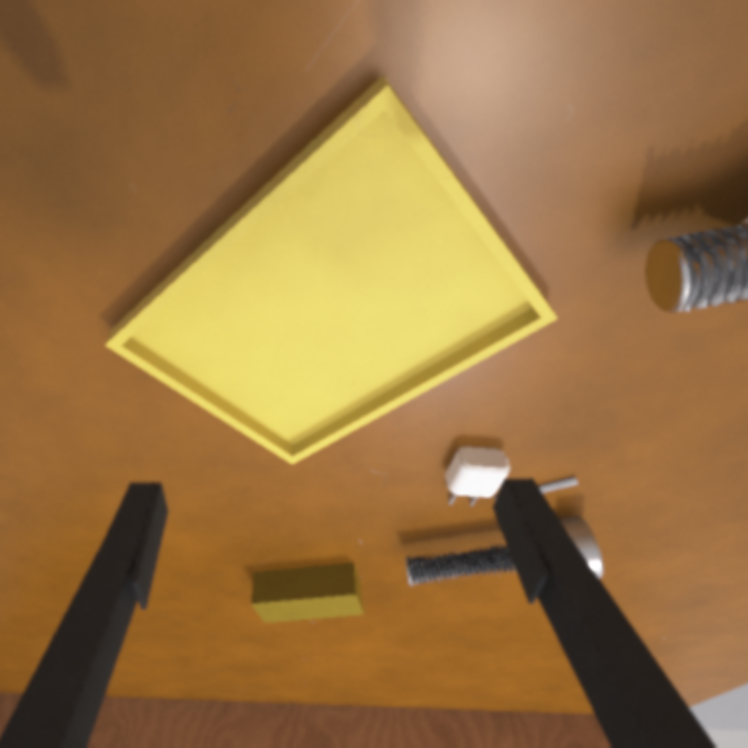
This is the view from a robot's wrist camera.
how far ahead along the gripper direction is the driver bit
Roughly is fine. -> ~11 cm.
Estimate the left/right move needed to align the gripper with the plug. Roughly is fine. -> Right: 9 cm.
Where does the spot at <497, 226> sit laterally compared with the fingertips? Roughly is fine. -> Right: 7 cm.
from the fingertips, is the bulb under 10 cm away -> No.
